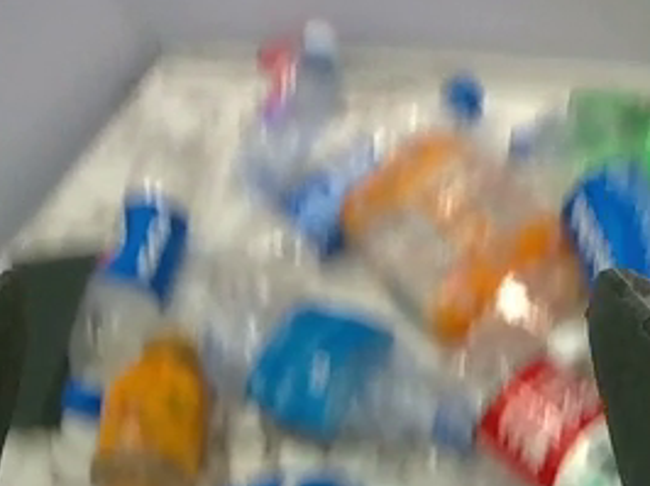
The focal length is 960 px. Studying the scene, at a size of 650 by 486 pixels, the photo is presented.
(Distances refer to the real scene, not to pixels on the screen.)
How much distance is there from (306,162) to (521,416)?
0.34 m

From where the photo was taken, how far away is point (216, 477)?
2.044ft

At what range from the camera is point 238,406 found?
2.141ft

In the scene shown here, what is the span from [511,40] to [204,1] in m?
0.32

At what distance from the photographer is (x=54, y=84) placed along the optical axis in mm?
933

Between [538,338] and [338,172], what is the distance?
208mm

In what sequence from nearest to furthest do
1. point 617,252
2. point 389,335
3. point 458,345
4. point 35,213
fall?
point 617,252
point 458,345
point 389,335
point 35,213

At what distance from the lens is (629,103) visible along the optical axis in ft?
2.03

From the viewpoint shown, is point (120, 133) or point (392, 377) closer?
point (392, 377)

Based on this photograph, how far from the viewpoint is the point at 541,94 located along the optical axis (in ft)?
2.44

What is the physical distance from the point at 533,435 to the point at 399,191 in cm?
20.2

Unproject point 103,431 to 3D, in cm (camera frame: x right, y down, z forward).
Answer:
(-13.5, 11.4, 59.8)

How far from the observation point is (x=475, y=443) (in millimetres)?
550

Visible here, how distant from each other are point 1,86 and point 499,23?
461 millimetres

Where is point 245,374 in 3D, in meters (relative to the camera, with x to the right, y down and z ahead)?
(-0.050, 0.082, 0.614)

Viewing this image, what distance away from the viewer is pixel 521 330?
54.4 centimetres

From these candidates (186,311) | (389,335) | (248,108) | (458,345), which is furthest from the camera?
(248,108)

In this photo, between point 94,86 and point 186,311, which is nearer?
point 186,311

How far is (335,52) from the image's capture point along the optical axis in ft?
2.72

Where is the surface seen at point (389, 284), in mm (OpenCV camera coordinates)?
(41, 25, 607)

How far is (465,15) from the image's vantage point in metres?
0.75

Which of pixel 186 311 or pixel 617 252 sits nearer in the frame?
pixel 617 252

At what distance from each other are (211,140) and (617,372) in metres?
0.74
